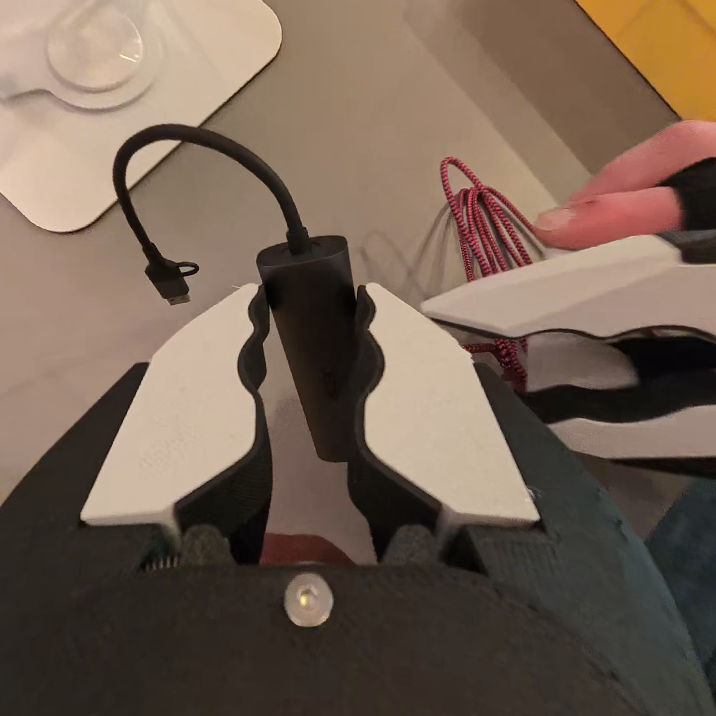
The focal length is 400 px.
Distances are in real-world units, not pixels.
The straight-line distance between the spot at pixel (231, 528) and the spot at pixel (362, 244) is 23 centimetres.
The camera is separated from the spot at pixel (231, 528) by 7 centimetres.
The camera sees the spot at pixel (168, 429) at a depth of 7 centimetres.
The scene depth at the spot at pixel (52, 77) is 23 centimetres.
